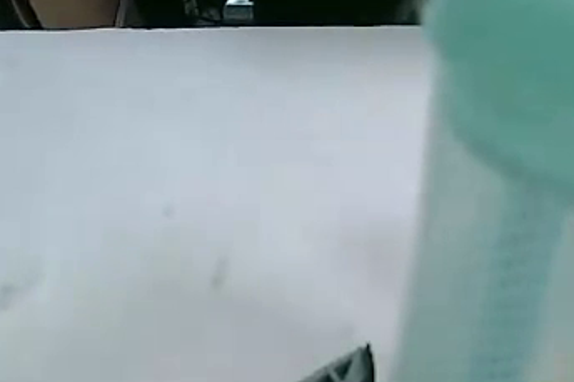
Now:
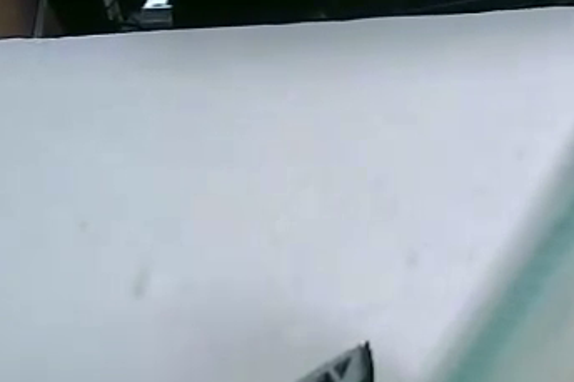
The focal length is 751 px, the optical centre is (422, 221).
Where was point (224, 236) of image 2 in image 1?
[295, 224]
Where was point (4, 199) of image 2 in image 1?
[92, 178]
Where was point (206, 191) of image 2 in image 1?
[279, 180]
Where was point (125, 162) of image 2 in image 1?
[206, 149]
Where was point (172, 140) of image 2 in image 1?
[250, 131]
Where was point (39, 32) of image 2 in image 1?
[120, 21]
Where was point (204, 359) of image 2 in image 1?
[272, 340]
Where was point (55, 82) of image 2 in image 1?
[143, 71]
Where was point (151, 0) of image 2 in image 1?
out of view
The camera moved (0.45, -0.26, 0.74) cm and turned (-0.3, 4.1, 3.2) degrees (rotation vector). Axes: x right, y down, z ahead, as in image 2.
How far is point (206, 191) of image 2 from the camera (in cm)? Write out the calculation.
Match in image 1: (279, 180)
Lens distortion: small
Without the rotation = (279, 180) rotated by (0.3, -4.1, -3.2) degrees = (220, 185)
Parallax in x = 220 − 206 = 14 px
Pixels from centre = 220 − 422 = -202 px
Depth = (focal length × move right − pixels from centre × move ahead) ÷ parallax = (751 × 0.45 − (-202) × 0.74) ÷ 14 = (337.95 − (-149.48)) ÷ 14 = 487.43 ÷ 14 = 34.8 cm
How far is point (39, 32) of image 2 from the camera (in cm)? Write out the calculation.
Match in image 1: (120, 21)
Lens distortion: small
Without the rotation = (120, 21) rotated by (0.3, -4.1, -3.2) degrees = (44, 29)
Parallax in x = 44 − 39 = 5 px, too small to triangulate
Depth by eye ≈ 117.6 cm
